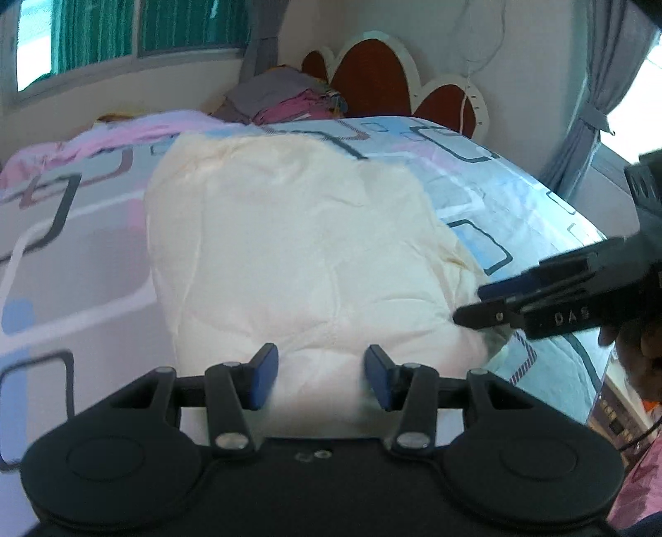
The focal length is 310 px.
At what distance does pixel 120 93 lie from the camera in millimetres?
1244

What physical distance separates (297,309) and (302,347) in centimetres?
2.1

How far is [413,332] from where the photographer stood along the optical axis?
0.170m

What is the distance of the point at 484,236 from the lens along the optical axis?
17.31 inches

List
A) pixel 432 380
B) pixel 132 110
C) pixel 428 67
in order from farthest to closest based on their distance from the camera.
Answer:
pixel 132 110 > pixel 428 67 > pixel 432 380

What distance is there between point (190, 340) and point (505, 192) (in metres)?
0.714

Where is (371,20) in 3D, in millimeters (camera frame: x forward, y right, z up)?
(1271, 264, 1470)

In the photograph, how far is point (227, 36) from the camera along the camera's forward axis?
143.5 centimetres

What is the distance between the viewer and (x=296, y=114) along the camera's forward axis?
1.357 m

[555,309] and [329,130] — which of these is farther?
[329,130]

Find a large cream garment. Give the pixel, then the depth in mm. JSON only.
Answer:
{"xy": [298, 248], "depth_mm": 189}

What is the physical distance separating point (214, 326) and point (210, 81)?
199.8 centimetres

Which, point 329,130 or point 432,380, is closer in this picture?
point 432,380

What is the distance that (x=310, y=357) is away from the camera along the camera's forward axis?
155mm

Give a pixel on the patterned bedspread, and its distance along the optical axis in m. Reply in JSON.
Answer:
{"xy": [75, 264], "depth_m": 0.273}

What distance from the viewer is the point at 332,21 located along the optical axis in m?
1.478

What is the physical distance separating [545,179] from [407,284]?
105.6 cm

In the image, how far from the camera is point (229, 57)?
152.4cm

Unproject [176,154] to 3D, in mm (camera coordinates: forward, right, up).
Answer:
(261, -146, 123)

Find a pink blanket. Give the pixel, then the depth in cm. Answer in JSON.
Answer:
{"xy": [124, 132], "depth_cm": 64.4}
